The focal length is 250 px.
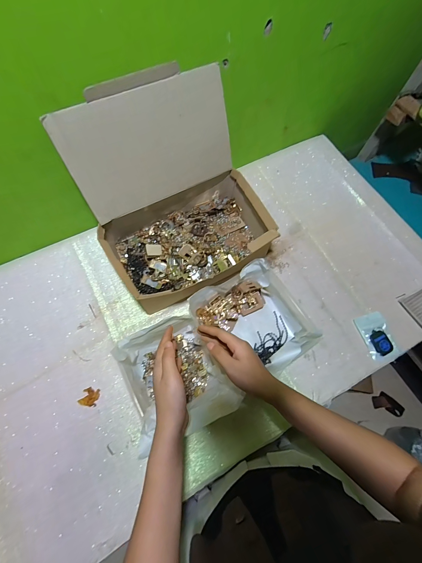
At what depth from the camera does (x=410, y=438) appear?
95.7 cm

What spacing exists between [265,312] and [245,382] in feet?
0.793

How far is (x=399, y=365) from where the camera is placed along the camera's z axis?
3.855 feet

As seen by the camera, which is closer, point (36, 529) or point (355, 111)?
point (36, 529)

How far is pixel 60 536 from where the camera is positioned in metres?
0.424

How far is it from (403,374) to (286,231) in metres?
1.032

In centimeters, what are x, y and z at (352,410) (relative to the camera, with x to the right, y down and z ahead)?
(62.1, 56.2, 111.0)

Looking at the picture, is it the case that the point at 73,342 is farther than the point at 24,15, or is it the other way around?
the point at 73,342

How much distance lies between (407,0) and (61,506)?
121.0 centimetres

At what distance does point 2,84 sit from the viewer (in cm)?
34.6

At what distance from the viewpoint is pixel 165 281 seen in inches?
21.01

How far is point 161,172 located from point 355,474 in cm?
58.0

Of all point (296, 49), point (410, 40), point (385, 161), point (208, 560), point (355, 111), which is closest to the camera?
point (208, 560)

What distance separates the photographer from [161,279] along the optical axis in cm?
53.3

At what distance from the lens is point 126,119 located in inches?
17.23

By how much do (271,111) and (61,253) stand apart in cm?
60.5

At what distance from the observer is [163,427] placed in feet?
1.042

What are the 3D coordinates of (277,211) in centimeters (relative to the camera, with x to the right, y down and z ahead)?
(17.4, -18.3, 66.8)

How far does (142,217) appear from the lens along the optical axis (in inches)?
23.51

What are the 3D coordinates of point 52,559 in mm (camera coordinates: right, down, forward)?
(-258, 452, 413)

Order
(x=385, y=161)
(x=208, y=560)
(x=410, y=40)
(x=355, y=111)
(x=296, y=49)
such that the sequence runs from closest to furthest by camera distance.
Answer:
1. (x=208, y=560)
2. (x=296, y=49)
3. (x=410, y=40)
4. (x=355, y=111)
5. (x=385, y=161)

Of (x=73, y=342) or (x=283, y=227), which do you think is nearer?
(x=73, y=342)

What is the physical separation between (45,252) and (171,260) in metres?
0.311
